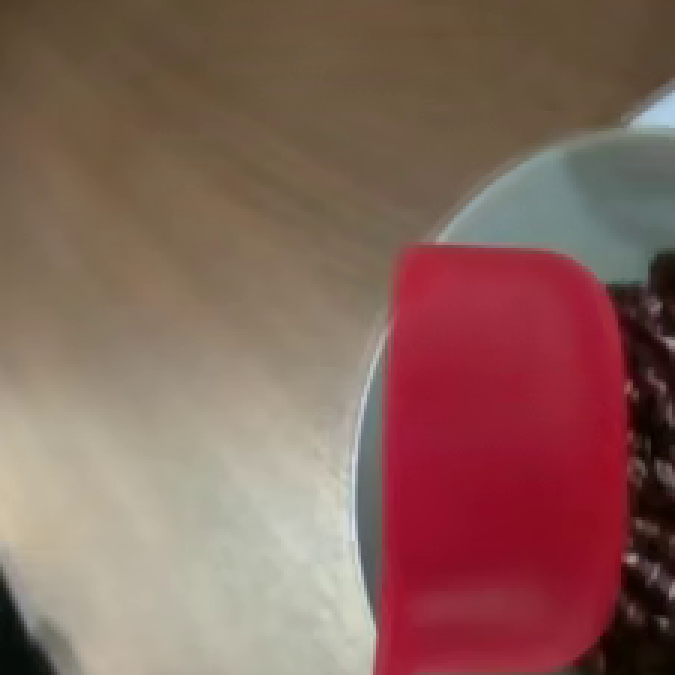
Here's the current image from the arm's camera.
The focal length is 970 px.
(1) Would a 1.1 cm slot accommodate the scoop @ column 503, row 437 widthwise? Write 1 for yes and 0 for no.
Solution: 0
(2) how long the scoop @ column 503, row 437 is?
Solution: about 4.7 cm
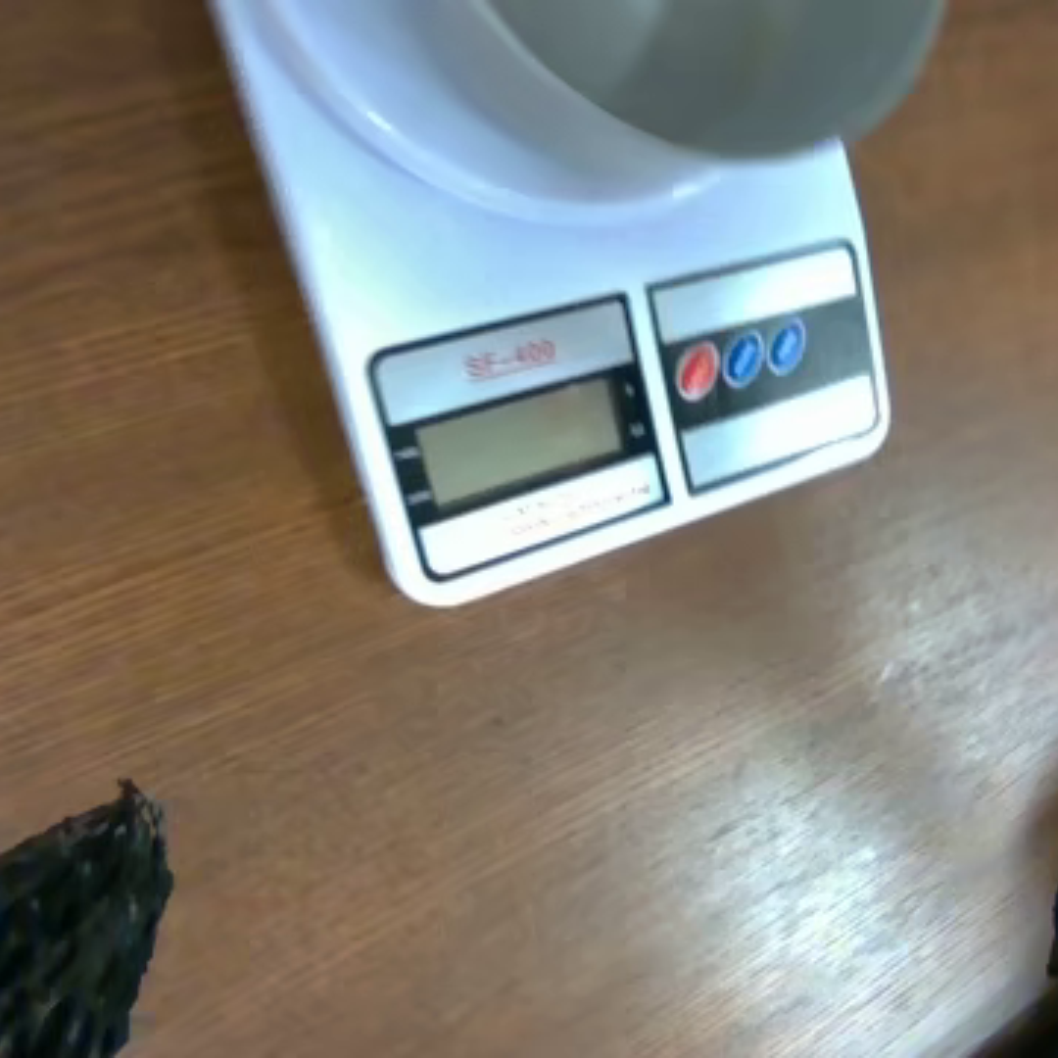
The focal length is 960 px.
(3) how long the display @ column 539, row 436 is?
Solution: about 5.0 cm
